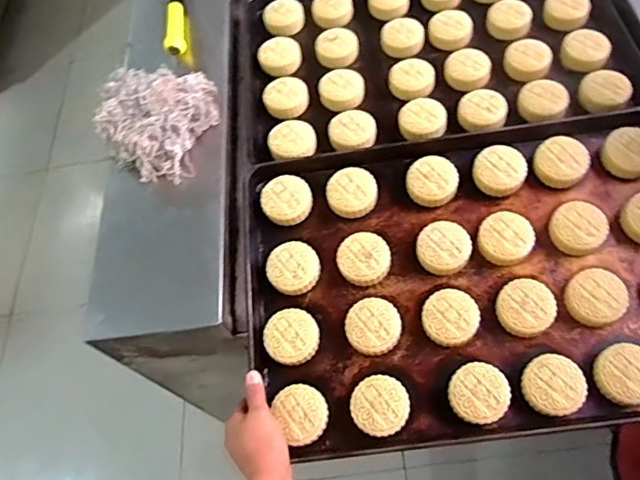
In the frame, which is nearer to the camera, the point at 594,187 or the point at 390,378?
the point at 390,378

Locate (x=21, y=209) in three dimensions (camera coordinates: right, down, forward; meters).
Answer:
(-1.079, -0.110, 1.971)

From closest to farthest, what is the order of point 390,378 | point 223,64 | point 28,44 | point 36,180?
point 390,378 → point 223,64 → point 36,180 → point 28,44

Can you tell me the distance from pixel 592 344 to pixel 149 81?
2.355ft

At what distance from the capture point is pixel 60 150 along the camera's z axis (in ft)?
6.853

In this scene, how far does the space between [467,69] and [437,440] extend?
53.6cm

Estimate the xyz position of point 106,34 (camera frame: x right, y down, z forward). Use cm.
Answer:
(-93.7, -90.7, 238.0)

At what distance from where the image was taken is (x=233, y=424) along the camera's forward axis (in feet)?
1.963

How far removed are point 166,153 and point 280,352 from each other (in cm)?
33.0

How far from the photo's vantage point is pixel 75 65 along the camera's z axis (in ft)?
7.559

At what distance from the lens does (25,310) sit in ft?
5.939

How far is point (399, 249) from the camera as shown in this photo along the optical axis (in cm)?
69.7

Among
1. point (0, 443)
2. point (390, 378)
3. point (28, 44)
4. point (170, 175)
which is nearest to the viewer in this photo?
point (390, 378)

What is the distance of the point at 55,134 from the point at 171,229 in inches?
65.61

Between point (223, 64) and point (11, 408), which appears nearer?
point (223, 64)

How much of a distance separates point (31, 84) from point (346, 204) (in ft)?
6.862

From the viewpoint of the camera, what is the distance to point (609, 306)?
60.1 cm

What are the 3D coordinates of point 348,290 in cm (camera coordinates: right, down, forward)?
(3.9, 6.7, 68.7)

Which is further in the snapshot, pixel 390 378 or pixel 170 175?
pixel 170 175

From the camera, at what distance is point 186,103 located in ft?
2.543

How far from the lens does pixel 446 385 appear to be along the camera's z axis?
616 mm

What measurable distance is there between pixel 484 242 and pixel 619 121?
0.897 feet

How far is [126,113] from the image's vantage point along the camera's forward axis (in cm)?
77.5
